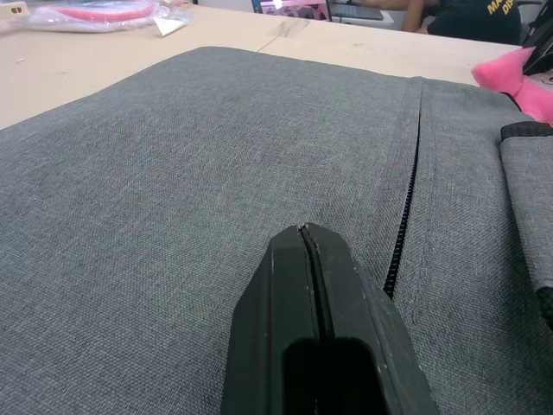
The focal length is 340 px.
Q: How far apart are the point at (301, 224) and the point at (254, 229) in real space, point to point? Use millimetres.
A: About 16 mm
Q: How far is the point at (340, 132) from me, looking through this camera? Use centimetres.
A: About 16.2 cm
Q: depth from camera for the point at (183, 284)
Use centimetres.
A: About 9.6 cm
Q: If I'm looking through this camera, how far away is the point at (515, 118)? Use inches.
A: About 8.1 in
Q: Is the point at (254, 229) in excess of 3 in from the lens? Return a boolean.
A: True
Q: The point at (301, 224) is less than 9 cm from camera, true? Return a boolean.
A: False
